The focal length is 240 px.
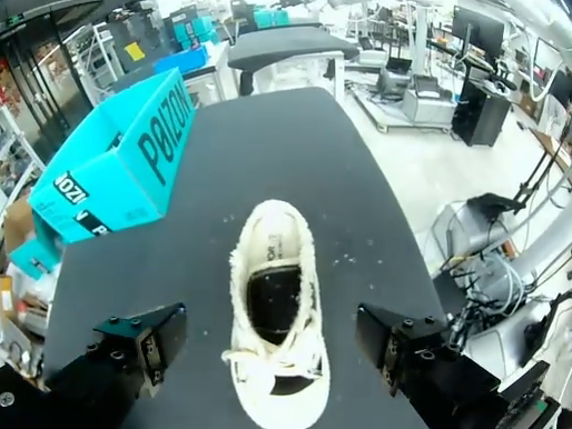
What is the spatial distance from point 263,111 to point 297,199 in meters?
0.313

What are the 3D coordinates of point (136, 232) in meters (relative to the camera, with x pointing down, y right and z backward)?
(0.030, -0.265, -0.357)

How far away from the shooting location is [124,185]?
0.955 ft

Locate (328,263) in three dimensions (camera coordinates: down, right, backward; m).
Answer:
(0.062, 0.055, -0.291)

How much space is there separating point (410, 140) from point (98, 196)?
1898mm

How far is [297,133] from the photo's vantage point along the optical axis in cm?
47.1

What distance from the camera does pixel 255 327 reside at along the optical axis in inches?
7.98

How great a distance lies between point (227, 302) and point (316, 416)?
0.173 meters

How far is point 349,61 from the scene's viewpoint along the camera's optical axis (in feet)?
8.187

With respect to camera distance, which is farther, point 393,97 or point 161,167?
point 393,97

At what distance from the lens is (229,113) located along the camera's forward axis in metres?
0.567

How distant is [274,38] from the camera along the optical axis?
1.314 m

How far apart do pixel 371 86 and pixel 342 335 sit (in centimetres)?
247.8

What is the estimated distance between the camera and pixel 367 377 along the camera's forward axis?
201mm

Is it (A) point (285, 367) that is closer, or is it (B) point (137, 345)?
(B) point (137, 345)

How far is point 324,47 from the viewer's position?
39.72 inches

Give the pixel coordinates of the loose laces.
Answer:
(264, 362)

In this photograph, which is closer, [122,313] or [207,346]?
[207,346]
